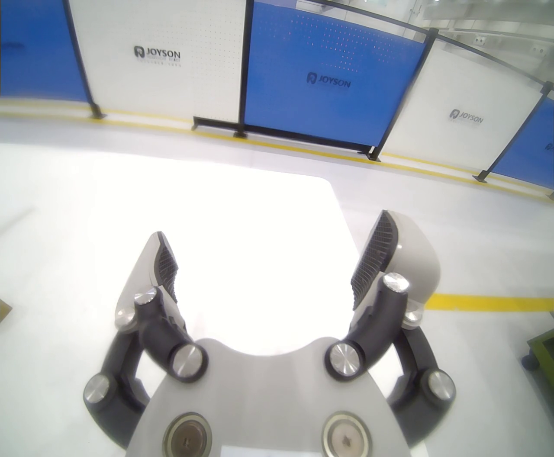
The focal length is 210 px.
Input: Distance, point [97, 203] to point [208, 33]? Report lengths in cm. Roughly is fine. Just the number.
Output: 185
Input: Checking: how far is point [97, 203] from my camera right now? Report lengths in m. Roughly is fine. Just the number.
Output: 0.37
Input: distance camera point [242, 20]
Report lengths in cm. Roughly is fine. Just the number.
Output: 149
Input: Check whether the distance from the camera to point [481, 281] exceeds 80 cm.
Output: Yes.
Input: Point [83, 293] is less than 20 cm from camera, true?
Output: No.
